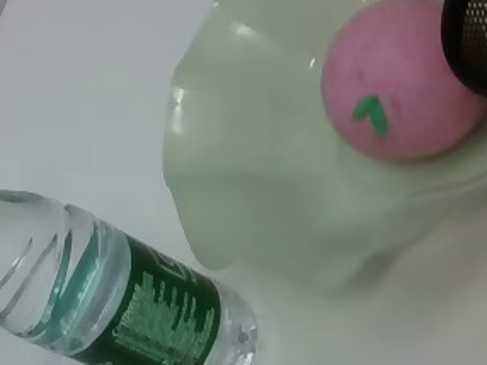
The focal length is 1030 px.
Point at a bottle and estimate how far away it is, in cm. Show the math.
Location: (51, 272)
Endpoints: (35, 344), (93, 216)
Size in the image = √((93 − 35)² + (344 − 216)²) = 141 px
Physical size ≈ 5.8 cm
Depth = focal length × physical size ÷ size in the image = 1030 × 5.8 ÷ 141 = 42.4 cm
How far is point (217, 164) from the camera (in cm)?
47.9
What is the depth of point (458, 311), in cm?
39.2
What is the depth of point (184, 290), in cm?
44.2
